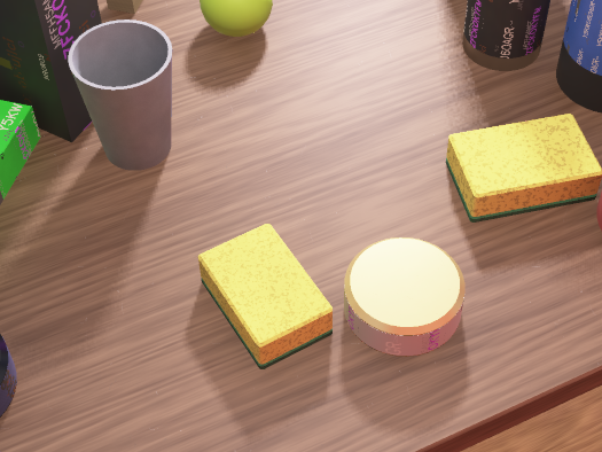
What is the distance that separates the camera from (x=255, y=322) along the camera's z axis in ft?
2.45

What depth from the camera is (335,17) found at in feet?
3.26

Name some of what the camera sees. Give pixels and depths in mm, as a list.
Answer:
- cup [133, 108]: 814 mm

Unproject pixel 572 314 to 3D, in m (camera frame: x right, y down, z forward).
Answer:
(0.196, 0.064, 0.783)

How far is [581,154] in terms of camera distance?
838mm

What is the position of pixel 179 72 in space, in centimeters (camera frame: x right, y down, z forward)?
(-10.6, -13.3, 95.1)

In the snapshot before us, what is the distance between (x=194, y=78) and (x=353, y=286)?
0.929 ft

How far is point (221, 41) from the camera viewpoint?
975 millimetres

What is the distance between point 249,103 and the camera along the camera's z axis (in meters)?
0.93

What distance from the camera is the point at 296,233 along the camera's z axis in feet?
2.74

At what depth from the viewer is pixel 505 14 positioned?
0.90 m

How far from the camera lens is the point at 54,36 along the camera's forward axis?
821 mm
